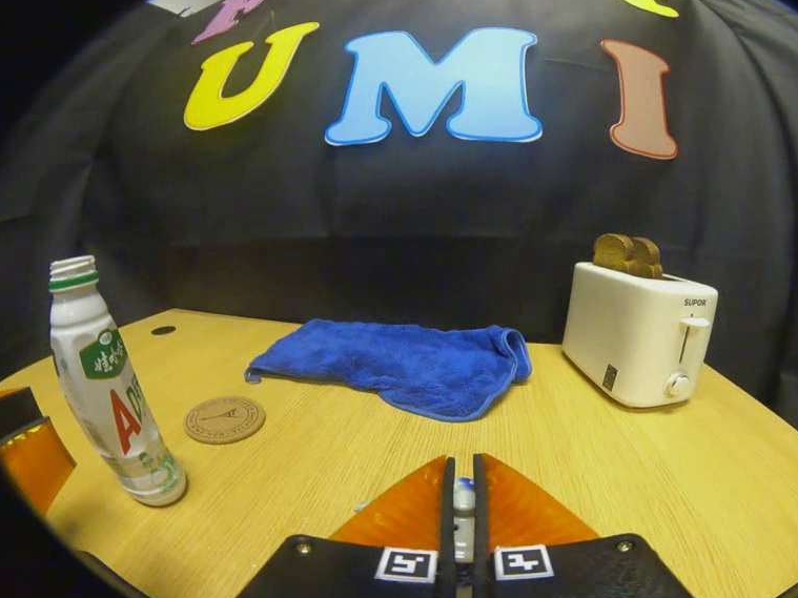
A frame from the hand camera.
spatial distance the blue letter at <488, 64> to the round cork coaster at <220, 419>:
0.687 m
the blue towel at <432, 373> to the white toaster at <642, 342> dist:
0.236 m
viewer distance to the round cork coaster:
0.259 m
